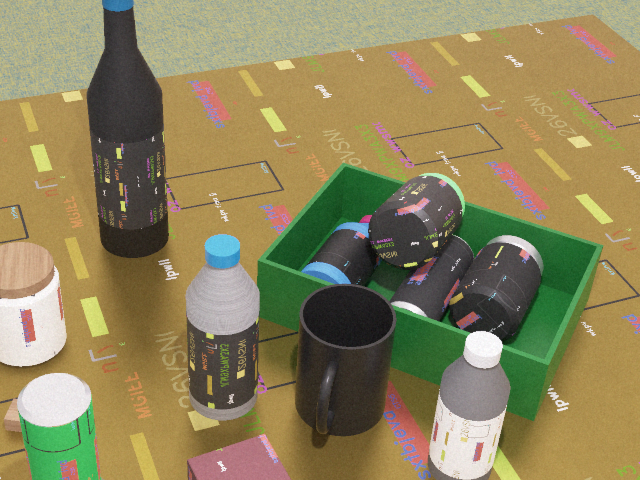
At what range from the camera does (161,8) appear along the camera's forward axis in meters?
3.64

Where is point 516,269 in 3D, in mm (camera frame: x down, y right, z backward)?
(30, 198, -1068)

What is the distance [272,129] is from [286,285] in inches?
14.93

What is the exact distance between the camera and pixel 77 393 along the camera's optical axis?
77.5 centimetres

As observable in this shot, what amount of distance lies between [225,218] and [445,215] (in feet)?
0.95

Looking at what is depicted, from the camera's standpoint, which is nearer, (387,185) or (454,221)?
(454,221)

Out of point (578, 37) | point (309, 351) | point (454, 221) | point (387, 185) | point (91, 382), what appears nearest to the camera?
point (309, 351)

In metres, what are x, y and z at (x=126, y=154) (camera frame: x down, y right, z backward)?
(-0.087, -0.197, -1.078)

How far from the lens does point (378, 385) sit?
3.131ft

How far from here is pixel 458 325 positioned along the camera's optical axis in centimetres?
107.6

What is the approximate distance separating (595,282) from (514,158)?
0.25 meters

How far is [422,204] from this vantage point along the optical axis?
1039mm

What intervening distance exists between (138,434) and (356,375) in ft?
0.69

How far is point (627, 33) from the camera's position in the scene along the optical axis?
12.070 ft

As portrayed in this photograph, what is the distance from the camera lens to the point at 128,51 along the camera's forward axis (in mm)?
1033

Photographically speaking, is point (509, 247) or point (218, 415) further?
point (509, 247)

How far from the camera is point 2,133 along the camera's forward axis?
1341mm
